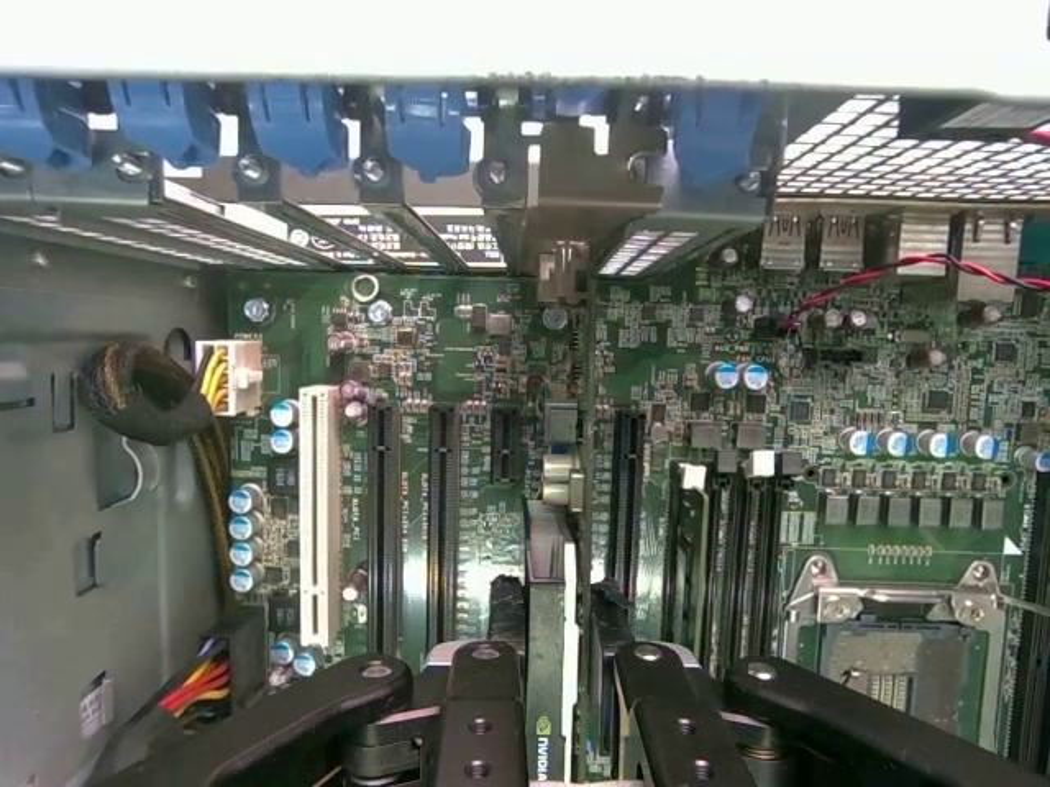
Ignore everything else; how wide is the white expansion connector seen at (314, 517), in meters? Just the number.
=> 0.013
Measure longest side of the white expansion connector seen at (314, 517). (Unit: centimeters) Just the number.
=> 8.5
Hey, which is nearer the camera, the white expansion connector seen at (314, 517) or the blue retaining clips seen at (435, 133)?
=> blue retaining clips
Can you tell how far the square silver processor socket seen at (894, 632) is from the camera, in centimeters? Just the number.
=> 21.9
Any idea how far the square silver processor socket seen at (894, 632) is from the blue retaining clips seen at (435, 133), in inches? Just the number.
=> 8.8
